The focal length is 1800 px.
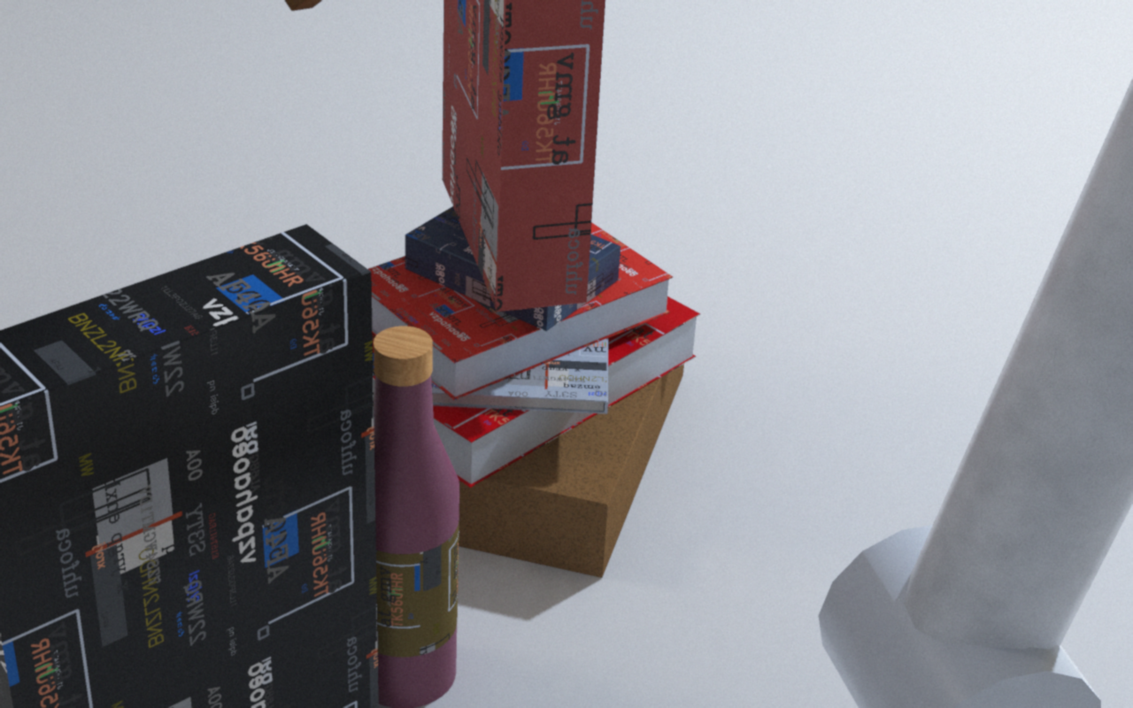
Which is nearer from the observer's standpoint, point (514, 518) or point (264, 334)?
point (264, 334)

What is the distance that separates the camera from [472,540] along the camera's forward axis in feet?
3.731

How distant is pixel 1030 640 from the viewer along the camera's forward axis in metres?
0.831

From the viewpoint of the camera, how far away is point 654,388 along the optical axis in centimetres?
119.5

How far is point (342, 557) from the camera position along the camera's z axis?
93.0cm

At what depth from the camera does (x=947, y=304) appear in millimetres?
1411

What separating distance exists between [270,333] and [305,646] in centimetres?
20.2

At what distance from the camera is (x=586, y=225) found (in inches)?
41.71

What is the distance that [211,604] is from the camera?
0.882m

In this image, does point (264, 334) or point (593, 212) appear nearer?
point (264, 334)

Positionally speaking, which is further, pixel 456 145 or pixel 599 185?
pixel 599 185

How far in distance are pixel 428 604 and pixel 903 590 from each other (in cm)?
26.5

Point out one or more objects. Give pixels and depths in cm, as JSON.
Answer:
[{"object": "bottle", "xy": [412, 527], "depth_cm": 95.1}]

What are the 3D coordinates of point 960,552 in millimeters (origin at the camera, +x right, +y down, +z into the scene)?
(181, 91, 826)

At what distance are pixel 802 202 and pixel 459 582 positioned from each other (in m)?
0.568

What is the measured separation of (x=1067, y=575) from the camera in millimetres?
813

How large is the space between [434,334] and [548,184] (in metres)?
0.130

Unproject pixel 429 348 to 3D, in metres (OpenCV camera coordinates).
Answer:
(-0.070, -0.003, 0.917)
